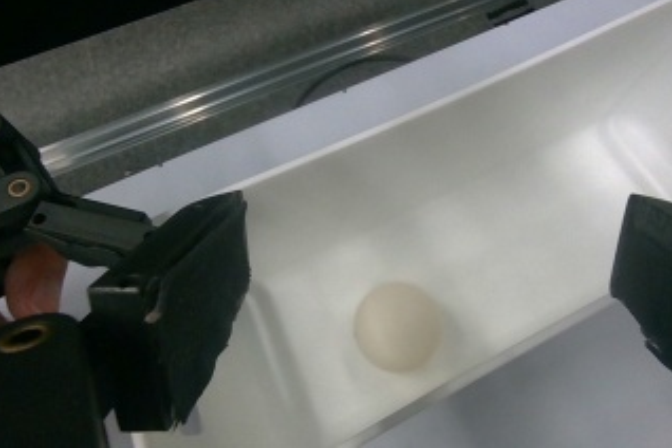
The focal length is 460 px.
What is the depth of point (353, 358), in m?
0.23
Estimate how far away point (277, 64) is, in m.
1.14
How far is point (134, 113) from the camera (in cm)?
109.5
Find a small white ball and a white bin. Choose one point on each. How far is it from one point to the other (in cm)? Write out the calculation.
Small white ball: at (396, 326), depth ≈ 23.3 cm
White bin: at (529, 98), depth ≈ 20.9 cm
Difference in the image plane ≈ 12.6 cm
Depth difference = 23.3 − 20.9 = 2.4 cm
Distance = √(difference in the image plane² + depth difference²) = √(12.6² + 2.4²) = 12.8 cm
